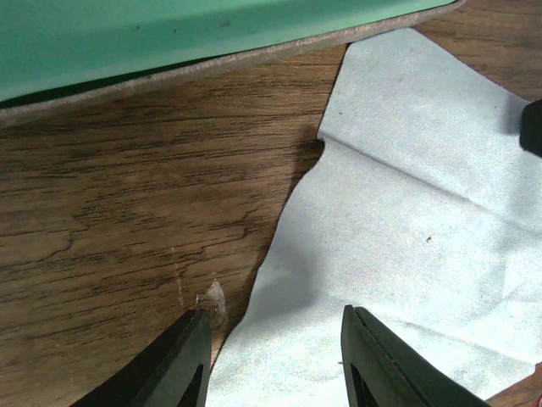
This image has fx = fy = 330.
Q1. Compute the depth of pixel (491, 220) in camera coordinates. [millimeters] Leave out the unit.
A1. 128

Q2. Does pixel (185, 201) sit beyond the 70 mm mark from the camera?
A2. Yes.

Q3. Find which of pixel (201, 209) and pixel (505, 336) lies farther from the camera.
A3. pixel (505, 336)

